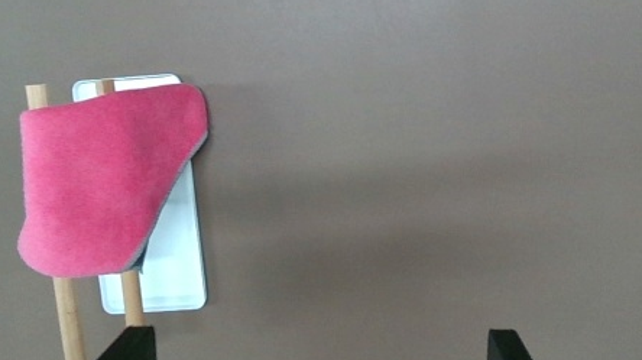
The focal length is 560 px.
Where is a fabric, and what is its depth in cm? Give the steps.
Pixel: (103, 158)
Endpoints: (110, 272), (114, 92)
Size in the image = √((114 − 110)² + (272 − 92)²) = 180 px
Physical size ≈ 14.2 cm
Distance from the camera = focal length × physical size / size in the image = 560 × 14.2 / 180 = 44.2 cm
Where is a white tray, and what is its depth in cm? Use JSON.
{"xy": [174, 286], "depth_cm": 56.6}
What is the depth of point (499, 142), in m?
0.546
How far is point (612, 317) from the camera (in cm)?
56.4
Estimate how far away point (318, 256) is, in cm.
56.3
